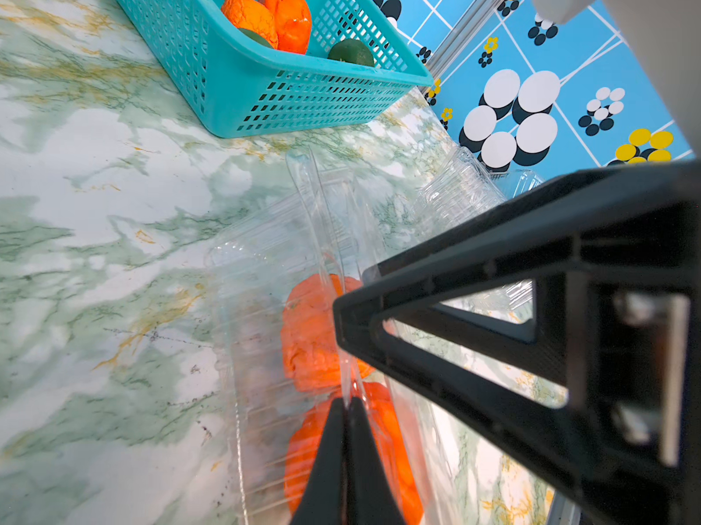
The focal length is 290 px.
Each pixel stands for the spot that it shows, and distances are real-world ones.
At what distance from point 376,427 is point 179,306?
0.452 ft

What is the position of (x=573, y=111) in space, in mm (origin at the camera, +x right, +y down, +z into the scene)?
(460, -294, 610)

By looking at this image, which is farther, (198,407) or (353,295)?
(198,407)

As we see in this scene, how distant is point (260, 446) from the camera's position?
0.168 m

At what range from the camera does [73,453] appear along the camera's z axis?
0.132 metres

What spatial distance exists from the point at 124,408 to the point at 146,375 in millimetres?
16

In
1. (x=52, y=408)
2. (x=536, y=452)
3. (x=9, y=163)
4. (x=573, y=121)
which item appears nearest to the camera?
(x=536, y=452)

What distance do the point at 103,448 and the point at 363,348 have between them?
14.0 cm

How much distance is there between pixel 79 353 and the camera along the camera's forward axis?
0.481 ft

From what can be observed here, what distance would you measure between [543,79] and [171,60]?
726 mm

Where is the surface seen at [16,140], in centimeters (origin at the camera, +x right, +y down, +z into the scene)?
(-20.2, -6.9, 16.8)

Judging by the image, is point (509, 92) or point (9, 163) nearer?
point (9, 163)

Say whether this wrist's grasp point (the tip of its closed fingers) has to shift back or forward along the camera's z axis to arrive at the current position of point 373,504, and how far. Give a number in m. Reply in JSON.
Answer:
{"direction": "back", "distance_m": 0.037}

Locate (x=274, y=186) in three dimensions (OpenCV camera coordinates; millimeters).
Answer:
(-74, -71, 283)

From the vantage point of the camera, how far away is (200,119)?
25.2cm

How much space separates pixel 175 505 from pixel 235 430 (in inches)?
1.51

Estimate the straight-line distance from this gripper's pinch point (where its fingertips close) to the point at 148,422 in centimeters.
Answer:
11.9

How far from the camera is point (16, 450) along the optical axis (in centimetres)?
12.3

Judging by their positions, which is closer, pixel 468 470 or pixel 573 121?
pixel 468 470

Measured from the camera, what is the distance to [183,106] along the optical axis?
25.7 centimetres

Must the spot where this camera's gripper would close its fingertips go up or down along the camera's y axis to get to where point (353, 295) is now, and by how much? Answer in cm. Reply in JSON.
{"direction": "up", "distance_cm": 3.6}

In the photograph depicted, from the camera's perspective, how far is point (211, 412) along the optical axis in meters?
0.170

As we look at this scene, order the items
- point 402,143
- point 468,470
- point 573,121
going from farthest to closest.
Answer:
point 573,121, point 402,143, point 468,470

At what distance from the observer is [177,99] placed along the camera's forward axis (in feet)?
0.843

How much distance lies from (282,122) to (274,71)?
88 mm

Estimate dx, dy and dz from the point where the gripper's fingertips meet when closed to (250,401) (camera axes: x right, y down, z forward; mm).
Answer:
(-57, 32, 80)

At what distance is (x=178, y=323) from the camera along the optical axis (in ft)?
0.588
